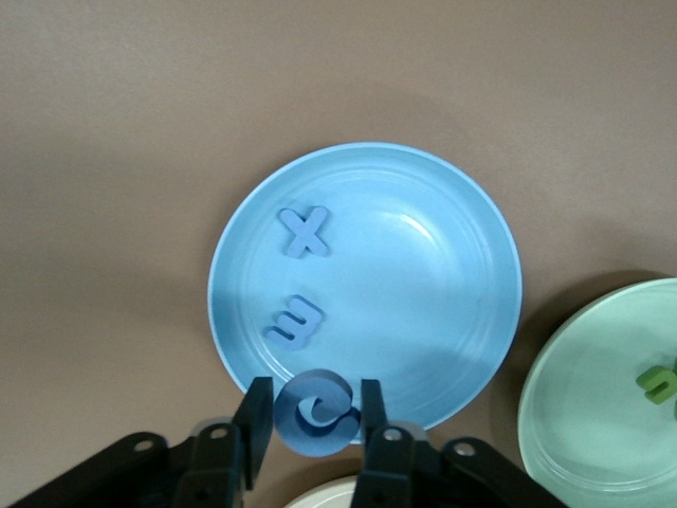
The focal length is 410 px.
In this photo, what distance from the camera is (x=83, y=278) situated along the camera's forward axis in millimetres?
270

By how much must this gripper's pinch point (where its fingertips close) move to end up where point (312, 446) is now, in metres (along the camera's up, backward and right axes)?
(-0.008, 0.012, -0.001)

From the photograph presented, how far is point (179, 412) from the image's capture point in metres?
0.29

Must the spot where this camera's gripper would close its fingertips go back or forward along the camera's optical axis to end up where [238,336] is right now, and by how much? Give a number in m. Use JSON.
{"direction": "forward", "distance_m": 0.102}

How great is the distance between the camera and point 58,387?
11.21 inches

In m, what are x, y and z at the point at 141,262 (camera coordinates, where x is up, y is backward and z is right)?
(-0.003, -0.270, -0.133)

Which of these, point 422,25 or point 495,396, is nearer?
point 422,25

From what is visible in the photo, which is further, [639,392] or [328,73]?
[639,392]

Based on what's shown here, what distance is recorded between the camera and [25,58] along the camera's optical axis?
24.1cm

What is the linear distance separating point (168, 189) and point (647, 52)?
0.32m

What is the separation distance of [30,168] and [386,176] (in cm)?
22.3

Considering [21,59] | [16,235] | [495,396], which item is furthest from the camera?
[495,396]

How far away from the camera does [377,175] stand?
25.5 centimetres

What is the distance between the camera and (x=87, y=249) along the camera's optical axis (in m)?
0.27

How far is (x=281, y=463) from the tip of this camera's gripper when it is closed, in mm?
173

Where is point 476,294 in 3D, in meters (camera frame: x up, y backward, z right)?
(-0.024, -0.276, 0.091)

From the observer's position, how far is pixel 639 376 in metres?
0.30

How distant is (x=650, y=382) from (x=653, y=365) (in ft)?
0.04

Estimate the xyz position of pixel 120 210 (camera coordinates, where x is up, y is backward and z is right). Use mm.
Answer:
(31, -262, -142)

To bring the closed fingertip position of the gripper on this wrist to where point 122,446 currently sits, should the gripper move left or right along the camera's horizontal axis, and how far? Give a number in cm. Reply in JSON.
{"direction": "left", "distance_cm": 4.8}

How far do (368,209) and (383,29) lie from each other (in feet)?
0.36

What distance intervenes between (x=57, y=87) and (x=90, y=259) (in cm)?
10.7

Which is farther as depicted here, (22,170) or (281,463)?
(281,463)

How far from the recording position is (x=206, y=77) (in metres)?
0.25

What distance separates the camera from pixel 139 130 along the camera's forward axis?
252 millimetres

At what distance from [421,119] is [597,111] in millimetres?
116

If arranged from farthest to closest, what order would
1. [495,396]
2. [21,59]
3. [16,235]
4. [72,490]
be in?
[495,396] → [16,235] → [21,59] → [72,490]
